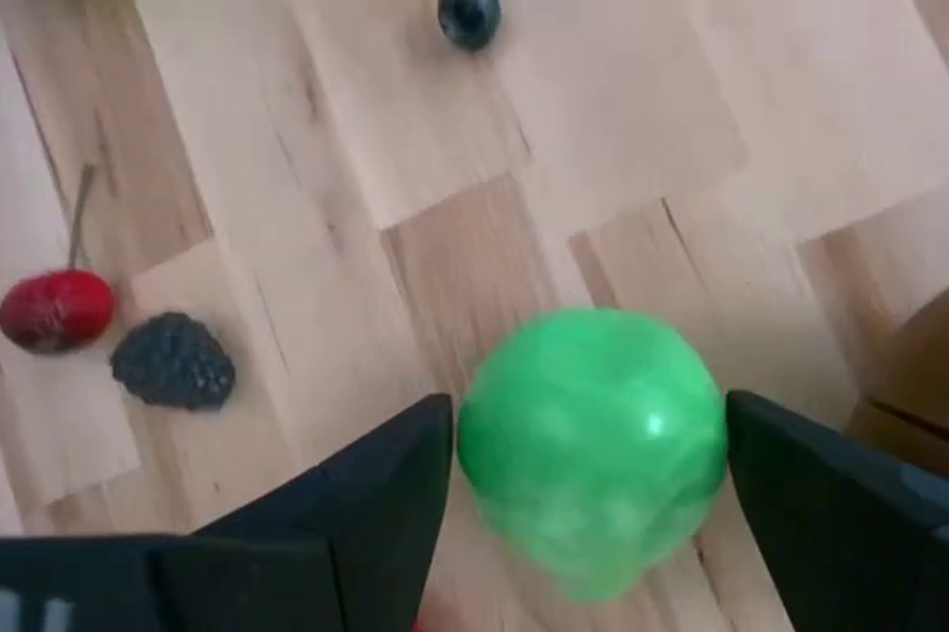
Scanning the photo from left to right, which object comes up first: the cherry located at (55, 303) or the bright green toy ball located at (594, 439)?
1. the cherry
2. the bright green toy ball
1. the cherry
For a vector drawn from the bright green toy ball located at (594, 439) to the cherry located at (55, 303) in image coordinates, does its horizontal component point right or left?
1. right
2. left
2. left
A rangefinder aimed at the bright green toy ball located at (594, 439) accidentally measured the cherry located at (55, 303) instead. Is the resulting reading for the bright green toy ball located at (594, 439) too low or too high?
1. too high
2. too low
1. too high
